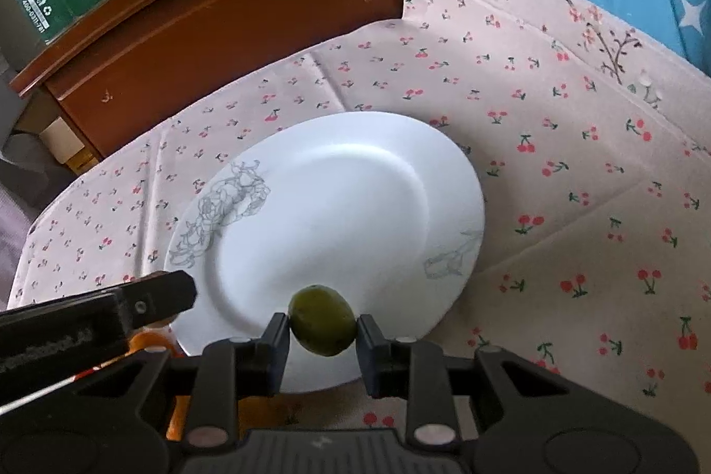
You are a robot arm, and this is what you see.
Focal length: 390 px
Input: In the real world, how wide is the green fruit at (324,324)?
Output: Roughly 2.2 centimetres.
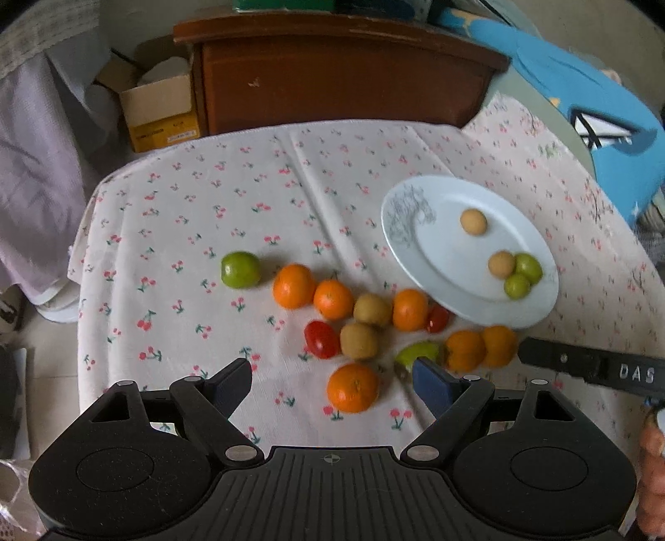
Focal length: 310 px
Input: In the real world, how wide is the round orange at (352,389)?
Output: Roughly 3.2 centimetres.
